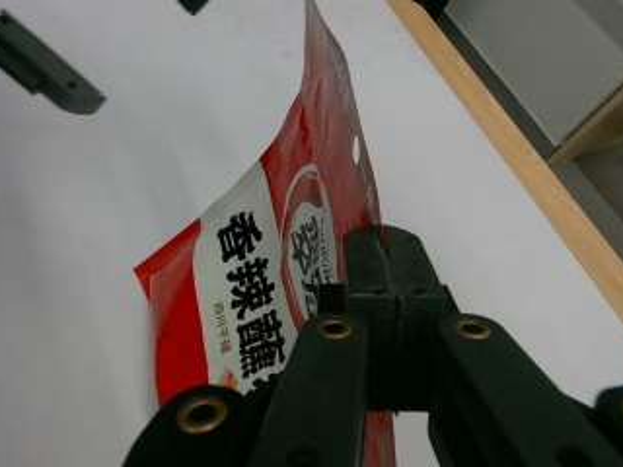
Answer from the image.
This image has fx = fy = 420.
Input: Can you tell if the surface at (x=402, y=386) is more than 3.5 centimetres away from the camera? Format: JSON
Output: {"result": true}
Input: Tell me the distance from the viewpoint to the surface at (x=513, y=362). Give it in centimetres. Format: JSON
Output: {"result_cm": 6.0}
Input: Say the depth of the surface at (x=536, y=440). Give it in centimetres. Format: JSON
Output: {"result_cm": 4.7}
